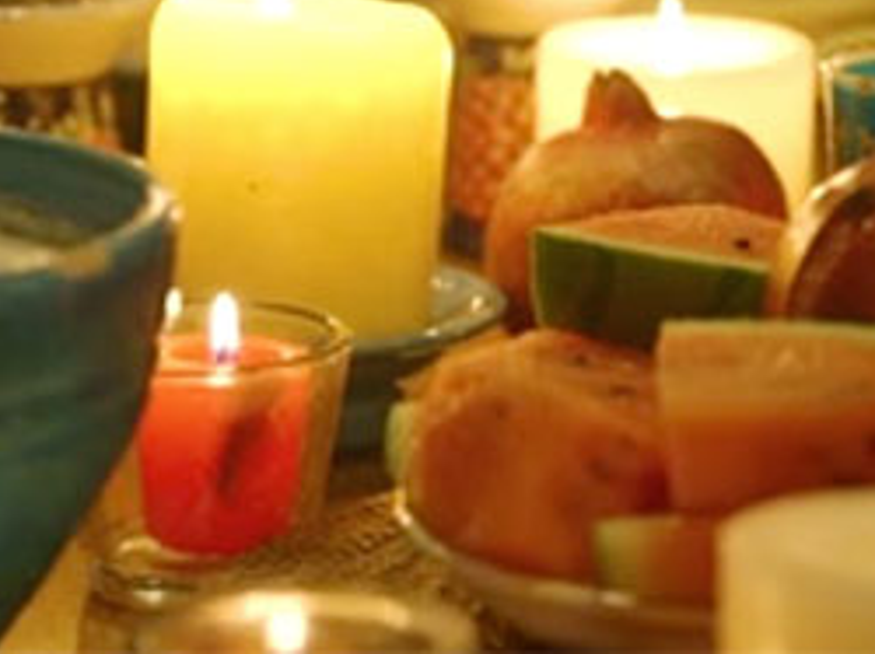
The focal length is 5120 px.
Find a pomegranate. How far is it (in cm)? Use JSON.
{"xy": [621, 176], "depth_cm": 127.5}
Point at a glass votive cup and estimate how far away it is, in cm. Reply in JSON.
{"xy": [222, 449], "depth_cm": 122.0}
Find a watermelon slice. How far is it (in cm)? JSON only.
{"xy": [834, 410], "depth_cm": 108.2}
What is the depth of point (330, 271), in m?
1.332
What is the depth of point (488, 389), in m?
1.122
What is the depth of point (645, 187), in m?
1.272
